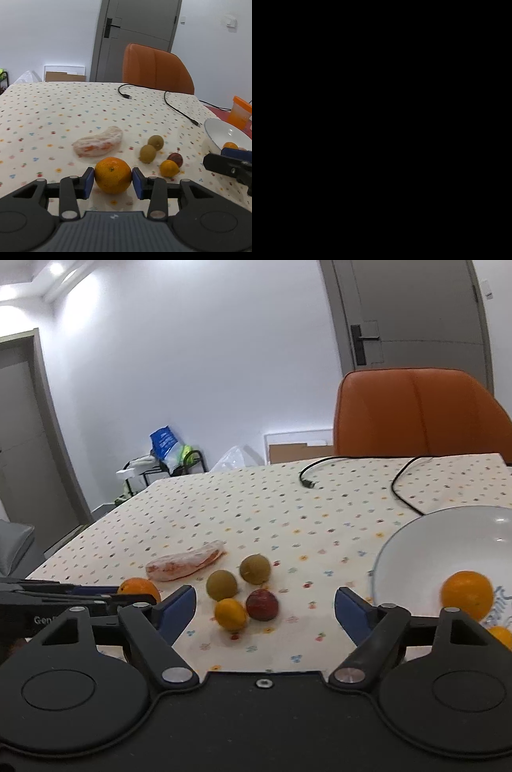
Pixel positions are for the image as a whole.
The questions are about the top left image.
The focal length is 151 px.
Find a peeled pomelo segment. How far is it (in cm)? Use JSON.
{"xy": [98, 143], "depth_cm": 20.4}
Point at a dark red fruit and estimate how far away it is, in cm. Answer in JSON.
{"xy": [175, 158], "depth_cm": 20.9}
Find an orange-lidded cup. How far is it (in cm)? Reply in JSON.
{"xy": [242, 112], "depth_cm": 37.0}
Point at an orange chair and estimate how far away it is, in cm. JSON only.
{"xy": [156, 68], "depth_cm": 66.6}
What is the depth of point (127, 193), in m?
0.171
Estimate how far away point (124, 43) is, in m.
1.413
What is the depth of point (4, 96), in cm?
31.5
